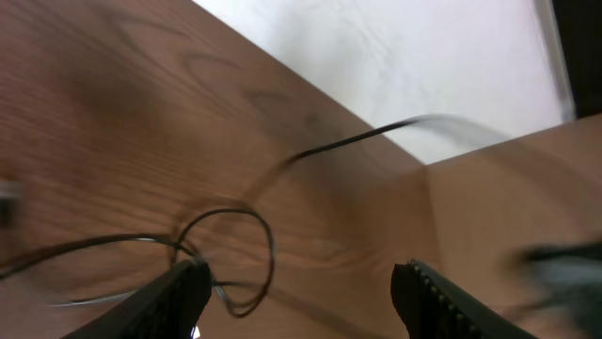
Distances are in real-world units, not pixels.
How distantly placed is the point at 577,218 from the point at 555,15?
46.1 cm

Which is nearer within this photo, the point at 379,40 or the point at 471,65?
the point at 379,40

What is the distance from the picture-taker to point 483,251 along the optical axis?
0.804m

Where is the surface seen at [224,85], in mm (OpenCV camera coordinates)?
(-113, -121, 437)

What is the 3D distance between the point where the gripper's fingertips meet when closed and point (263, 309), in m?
0.328

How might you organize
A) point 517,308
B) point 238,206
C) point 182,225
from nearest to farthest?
point 182,225
point 238,206
point 517,308

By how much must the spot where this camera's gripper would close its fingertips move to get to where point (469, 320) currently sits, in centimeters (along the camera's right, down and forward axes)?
(3.6, -0.2, -3.2)

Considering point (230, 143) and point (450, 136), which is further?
point (450, 136)

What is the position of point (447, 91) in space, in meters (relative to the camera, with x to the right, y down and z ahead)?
(0.302, -0.164, 0.638)

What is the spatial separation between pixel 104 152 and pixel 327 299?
368 mm

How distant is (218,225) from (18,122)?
20.9 cm

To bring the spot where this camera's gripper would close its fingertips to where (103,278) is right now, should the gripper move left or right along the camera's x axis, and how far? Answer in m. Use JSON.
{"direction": "left", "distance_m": 0.177}

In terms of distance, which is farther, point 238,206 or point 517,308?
point 517,308

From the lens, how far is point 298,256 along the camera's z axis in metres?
0.455

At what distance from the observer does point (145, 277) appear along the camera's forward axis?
0.969ft

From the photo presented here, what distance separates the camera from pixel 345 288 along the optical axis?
1.695 ft

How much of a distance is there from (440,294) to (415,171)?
871mm

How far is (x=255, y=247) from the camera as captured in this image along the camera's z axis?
0.402m

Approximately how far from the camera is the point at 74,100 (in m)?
0.291

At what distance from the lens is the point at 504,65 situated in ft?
1.871

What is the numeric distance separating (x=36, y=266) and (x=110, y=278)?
0.055 meters

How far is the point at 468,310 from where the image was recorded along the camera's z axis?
0.219ft

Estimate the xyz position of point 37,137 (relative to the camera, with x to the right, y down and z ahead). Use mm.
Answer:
(-231, -28, 262)

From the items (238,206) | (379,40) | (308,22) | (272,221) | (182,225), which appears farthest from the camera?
(379,40)

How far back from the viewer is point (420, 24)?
1.578 ft

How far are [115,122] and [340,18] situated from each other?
347mm

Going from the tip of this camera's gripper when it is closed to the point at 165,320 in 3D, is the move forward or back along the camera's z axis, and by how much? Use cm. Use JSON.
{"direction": "back", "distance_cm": 1.9}
